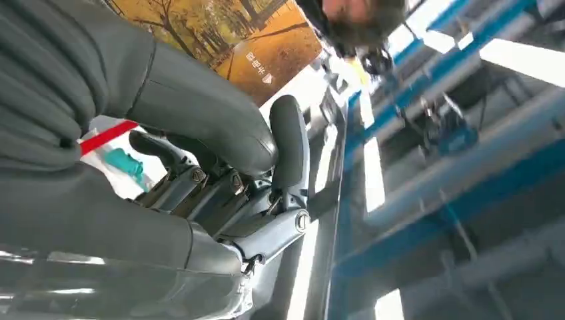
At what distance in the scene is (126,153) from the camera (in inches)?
91.36

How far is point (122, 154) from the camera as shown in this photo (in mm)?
2299

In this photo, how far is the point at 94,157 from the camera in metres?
2.190
